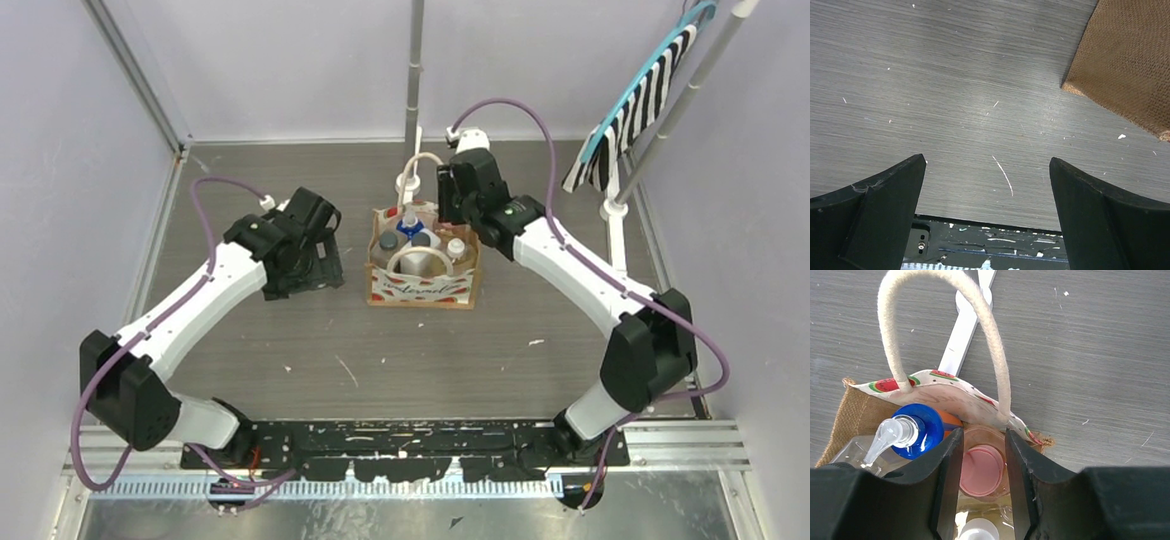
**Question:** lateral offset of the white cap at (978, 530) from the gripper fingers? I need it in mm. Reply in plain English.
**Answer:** For the white cap at (978, 530): 4 millimetres left.

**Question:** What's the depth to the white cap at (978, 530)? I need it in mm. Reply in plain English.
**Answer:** Close to 160 millimetres.

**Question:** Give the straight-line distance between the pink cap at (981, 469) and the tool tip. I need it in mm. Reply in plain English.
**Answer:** Distance is 42 millimetres.

